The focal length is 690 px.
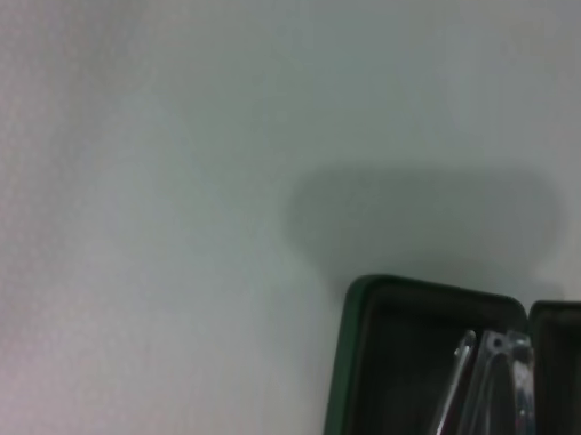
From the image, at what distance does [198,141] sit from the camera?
0.249 m

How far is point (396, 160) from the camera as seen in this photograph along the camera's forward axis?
27.3 cm

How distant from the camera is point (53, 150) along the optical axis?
23.3 cm

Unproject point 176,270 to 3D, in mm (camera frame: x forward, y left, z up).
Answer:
(244, 40, -18)

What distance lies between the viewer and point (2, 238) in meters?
0.227

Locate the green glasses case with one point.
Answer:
(342, 386)

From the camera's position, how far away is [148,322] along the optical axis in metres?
0.240

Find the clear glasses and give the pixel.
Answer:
[484,396]

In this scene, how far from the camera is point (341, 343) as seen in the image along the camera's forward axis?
0.844 ft

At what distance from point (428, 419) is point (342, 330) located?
4.4 cm

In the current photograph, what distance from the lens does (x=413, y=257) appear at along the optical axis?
273mm

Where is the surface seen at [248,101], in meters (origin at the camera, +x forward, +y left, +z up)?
(0.255, 0.015, 0.043)

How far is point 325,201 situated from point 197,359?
74 mm

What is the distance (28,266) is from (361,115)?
5.18 inches

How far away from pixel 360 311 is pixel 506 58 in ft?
0.421

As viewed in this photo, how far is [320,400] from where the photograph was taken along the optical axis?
25.8 cm
